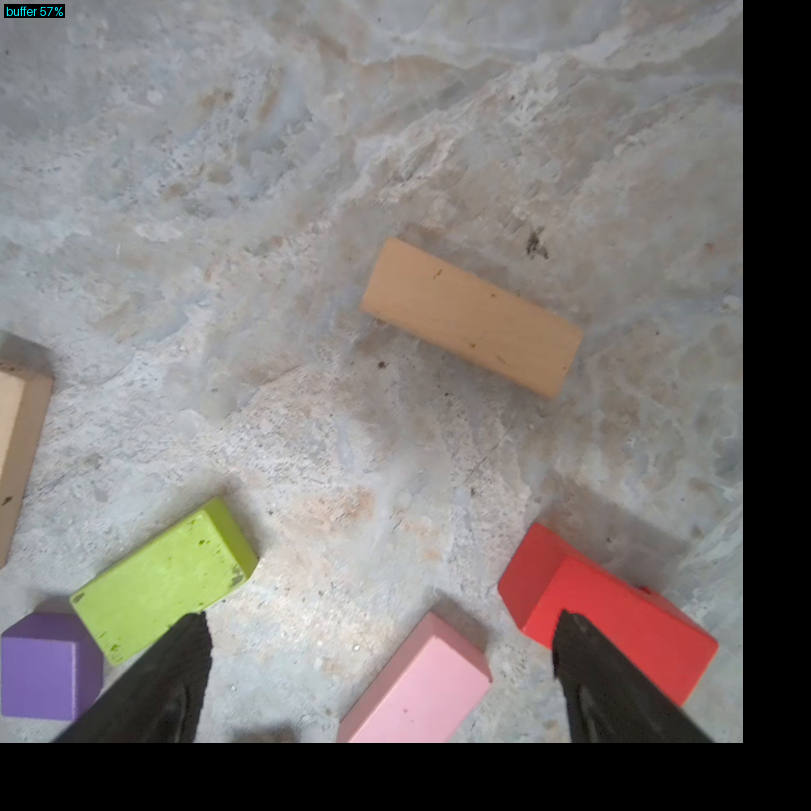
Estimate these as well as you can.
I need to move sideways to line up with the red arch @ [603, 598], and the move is 74 mm right.
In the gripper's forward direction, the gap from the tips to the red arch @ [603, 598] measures 31 mm.
